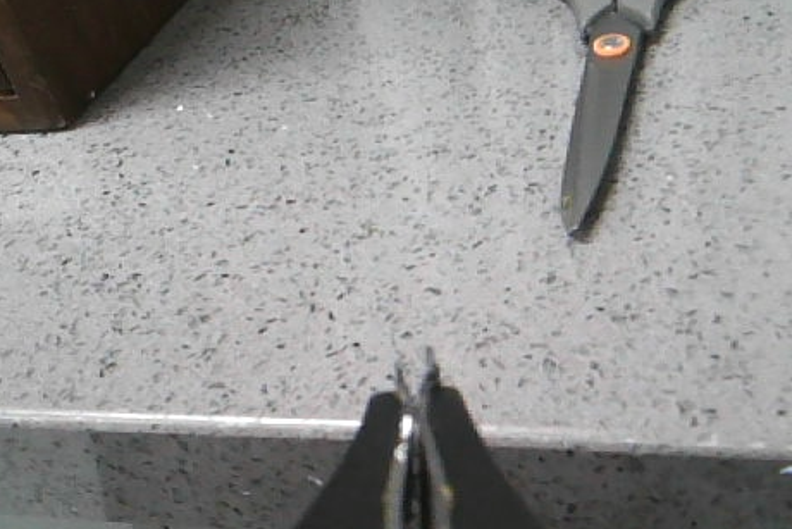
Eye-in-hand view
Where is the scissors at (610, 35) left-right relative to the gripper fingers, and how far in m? 0.063 to the right
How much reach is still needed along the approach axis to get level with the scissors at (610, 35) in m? 0.168
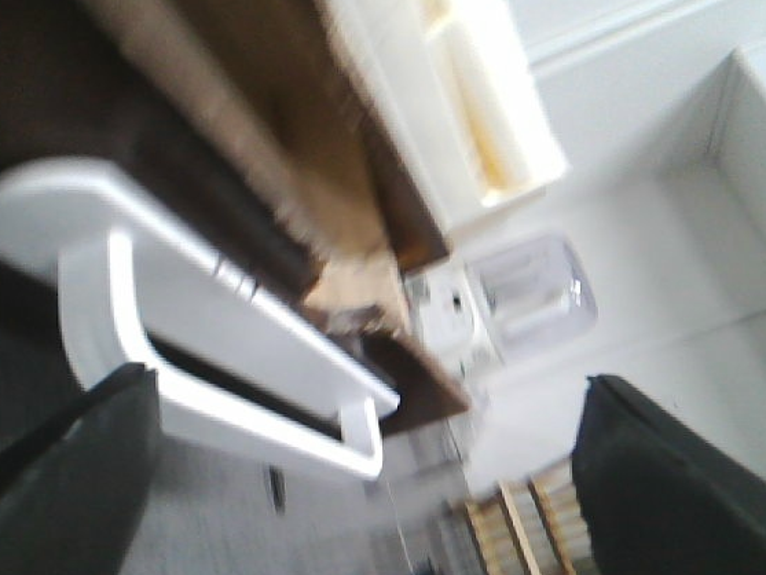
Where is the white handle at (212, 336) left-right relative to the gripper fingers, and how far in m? 0.046 to the left
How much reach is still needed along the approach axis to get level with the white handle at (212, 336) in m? 0.076
